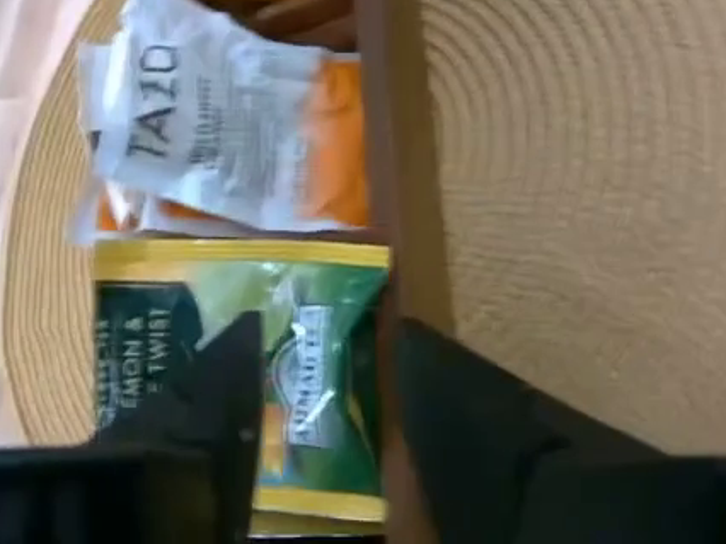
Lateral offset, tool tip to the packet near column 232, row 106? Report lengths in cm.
2.5 left
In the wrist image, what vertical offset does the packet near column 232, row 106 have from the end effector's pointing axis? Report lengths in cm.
3.8 up
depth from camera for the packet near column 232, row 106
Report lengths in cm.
15.6
